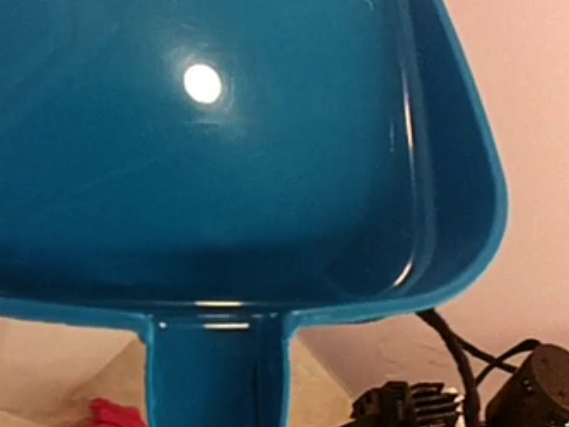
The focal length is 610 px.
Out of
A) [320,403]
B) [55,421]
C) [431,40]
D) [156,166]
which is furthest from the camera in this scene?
[320,403]

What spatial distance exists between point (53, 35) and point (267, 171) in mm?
55

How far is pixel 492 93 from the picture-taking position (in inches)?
29.78

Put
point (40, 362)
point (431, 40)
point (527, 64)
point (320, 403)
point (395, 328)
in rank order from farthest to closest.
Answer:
point (395, 328), point (320, 403), point (527, 64), point (40, 362), point (431, 40)

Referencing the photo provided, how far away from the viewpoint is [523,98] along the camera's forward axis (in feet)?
2.416

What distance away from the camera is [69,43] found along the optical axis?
121 millimetres

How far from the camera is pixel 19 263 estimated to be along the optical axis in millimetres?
104

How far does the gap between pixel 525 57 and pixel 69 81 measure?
72.6 cm

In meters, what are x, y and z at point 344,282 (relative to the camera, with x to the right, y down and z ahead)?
(0.012, 0.014, 0.119)

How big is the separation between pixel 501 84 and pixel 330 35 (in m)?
0.679

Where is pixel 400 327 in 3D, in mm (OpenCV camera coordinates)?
(174, 166, 874)

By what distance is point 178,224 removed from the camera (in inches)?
4.54

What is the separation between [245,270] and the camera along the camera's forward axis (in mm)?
116

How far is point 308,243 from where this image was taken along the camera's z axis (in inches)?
4.77

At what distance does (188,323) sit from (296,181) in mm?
49

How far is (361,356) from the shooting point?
2.993 feet

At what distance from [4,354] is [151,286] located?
1.367 ft

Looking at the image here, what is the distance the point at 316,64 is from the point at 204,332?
0.074 metres

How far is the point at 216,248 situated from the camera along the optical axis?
0.116 m

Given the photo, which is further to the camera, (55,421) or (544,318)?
(544,318)

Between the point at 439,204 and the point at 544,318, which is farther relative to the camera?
the point at 544,318

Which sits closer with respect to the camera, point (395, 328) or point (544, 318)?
point (544, 318)

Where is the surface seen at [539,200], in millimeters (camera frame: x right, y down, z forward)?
(335, -18, 748)
